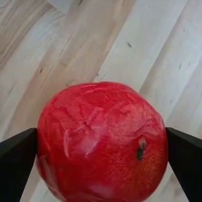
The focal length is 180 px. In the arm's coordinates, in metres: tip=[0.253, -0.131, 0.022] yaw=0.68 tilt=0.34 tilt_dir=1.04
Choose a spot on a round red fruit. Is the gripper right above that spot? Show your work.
Round red fruit: pixel (99, 140)
Going straight down, the gripper lands at: (101, 134)
Gap right in the picture ≈ -0.012 m
Gap up in the picture ≈ 0.009 m, ignoring height (the point only appears below the landing spot because of the viewpoint)
Picture right, in the arm's axes = (cos(yaw), sin(yaw)) = (cos(0.68), sin(0.68)) = (0.778, 0.629)
Picture up, in the arm's axes = (-sin(yaw), cos(yaw)) = (-0.629, 0.778)
Move = gap right · picture right + gap up · picture up = -0.012 · (0.778, 0.629) + 0.009 · (-0.629, 0.778) = (-0.015, -0.001) m
New position = tip + move = (0.253, -0.131) + (-0.015, -0.001) = (0.238, -0.132) m
Distance to move = √((-0.015)² + (-0.001)²) = 0.015 m
Lined up (within 0.02 m)? 0.015 < 0.02, so yes
